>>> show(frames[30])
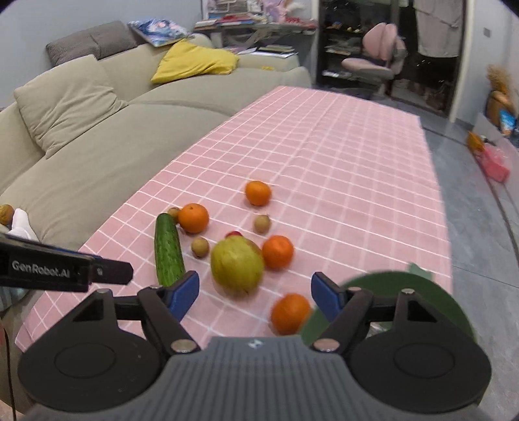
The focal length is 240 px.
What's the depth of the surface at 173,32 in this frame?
42.7 in
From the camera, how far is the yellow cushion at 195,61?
42.9 in
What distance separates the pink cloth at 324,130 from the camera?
24.2 in
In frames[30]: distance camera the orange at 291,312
9.3 in
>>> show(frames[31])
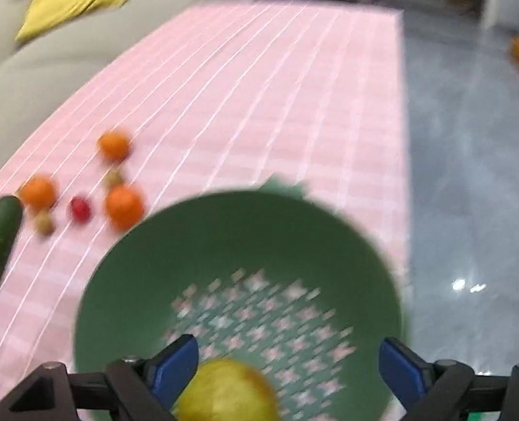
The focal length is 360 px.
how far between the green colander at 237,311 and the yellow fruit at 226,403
4.3 in
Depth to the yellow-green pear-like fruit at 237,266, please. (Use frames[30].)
10.2 in
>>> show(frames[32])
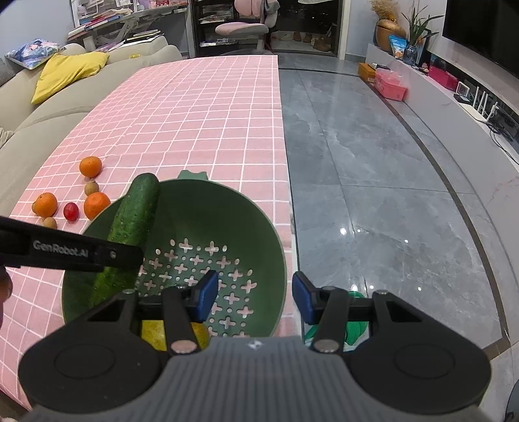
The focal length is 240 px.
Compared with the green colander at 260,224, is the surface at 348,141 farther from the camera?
yes
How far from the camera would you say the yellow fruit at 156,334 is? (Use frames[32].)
6.1 in
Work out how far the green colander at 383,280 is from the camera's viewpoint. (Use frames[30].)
8.4 in
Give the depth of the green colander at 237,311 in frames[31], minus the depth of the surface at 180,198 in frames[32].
1.5 in
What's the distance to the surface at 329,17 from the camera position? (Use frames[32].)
92.6 in
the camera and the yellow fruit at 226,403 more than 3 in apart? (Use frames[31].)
yes
